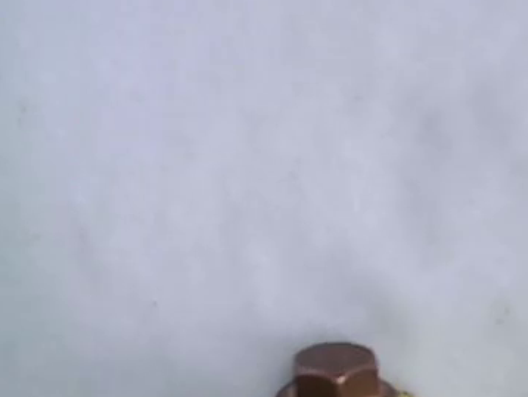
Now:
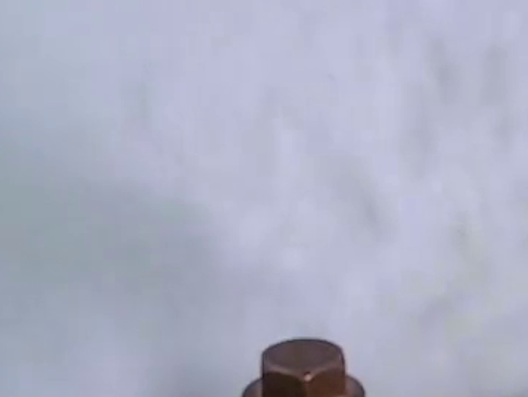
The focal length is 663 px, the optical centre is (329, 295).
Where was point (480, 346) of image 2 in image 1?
out of view
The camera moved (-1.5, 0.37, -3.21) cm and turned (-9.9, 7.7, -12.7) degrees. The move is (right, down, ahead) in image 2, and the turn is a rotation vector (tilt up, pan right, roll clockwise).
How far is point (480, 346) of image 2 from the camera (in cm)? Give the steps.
Match in image 1: out of view, so can't triangulate
Estimated depth ≈ 16.1 cm
